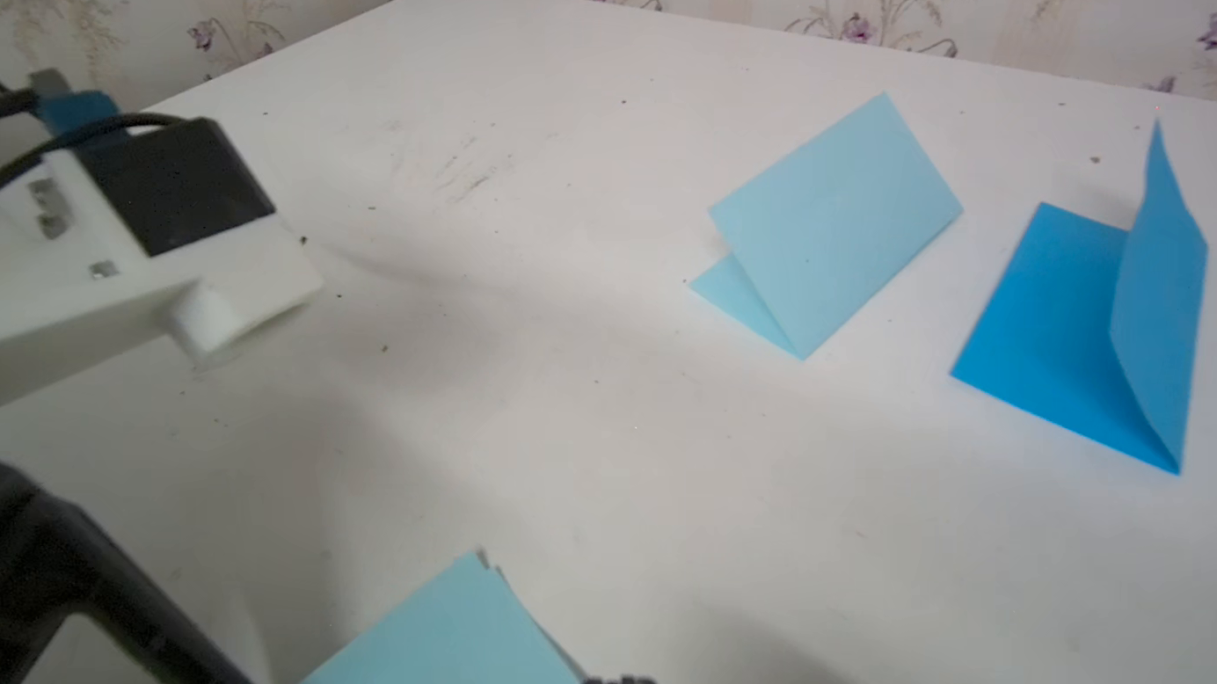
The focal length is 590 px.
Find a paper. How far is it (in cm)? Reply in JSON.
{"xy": [839, 214], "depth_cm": 23.6}
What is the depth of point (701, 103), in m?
0.362
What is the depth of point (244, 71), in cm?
46.2
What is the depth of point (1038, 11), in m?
0.366
